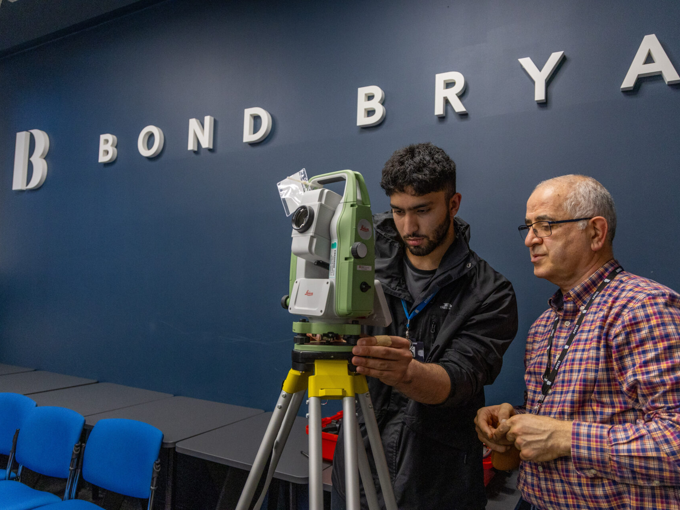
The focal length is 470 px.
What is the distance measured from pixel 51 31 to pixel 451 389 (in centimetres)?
481

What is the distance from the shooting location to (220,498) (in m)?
2.22

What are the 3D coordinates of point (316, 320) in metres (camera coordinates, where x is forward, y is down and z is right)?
(1.24, 0.17, -0.06)

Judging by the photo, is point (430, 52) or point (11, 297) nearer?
point (430, 52)

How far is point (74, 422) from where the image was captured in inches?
101

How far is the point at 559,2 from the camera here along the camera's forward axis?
2.26 meters

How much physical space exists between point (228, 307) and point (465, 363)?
7.32ft

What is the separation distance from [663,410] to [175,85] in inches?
144

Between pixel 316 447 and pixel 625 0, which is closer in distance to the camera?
pixel 316 447

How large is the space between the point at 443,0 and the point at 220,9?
1.71 metres

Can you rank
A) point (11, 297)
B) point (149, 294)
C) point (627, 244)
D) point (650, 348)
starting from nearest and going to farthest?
1. point (650, 348)
2. point (627, 244)
3. point (149, 294)
4. point (11, 297)

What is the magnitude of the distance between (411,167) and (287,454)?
1.57m

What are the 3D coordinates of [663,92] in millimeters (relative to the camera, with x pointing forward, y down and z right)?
(2035, -699, 1392)

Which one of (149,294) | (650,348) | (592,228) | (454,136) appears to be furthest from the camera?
(149,294)

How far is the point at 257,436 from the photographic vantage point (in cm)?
255

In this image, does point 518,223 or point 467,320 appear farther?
point 518,223

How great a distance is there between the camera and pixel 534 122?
7.51 feet

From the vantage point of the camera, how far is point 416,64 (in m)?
2.63

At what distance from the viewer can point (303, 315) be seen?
130cm

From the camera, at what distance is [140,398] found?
3.33 metres

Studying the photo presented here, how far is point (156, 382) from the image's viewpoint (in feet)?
11.7

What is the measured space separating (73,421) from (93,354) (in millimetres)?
1523

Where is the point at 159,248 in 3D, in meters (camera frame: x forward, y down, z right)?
(3.62, -0.05, -1.39)
